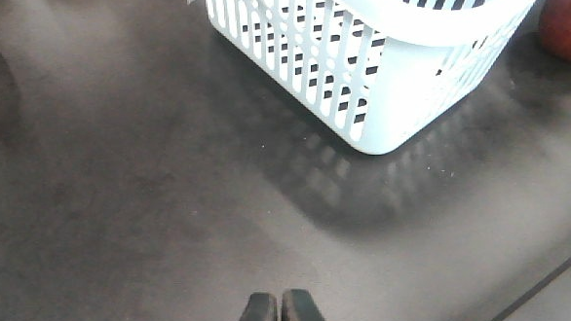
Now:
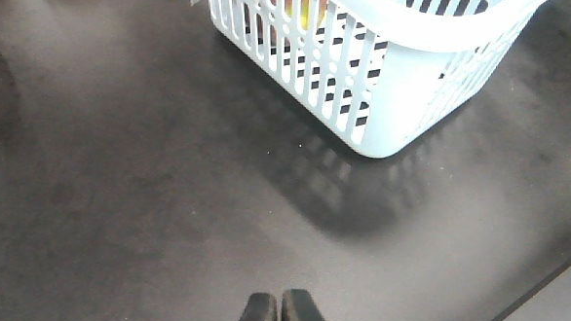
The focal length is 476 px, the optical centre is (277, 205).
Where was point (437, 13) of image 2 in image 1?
[434, 7]
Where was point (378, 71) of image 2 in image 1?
[376, 68]
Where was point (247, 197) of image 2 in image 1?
[247, 197]
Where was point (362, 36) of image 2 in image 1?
[360, 33]
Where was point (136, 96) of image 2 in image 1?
[136, 96]
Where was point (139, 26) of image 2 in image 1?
[139, 26]
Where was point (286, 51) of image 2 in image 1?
[284, 48]
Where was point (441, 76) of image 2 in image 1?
[439, 72]
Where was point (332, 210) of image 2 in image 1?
[332, 209]
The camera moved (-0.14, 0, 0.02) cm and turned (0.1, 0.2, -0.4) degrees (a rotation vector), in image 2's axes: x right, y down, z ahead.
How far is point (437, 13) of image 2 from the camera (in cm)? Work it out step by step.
In image 1: (434, 7)
Lens distortion: small
With the camera's turn undone = (434, 7) rotated by (-0.1, -0.2, 0.4) degrees = (433, 9)
Parallax in x = 433 - 437 = -4 px, too small to triangulate
Depth ~ 45.0 cm
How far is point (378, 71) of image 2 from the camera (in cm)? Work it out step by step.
In image 1: (376, 68)
Lens distortion: small
With the camera's turn undone = (376, 68) rotated by (-0.1, -0.2, 0.4) degrees = (375, 70)
Parallax in x = 375 - 378 = -3 px, too small to triangulate
Depth ~ 32.8 cm
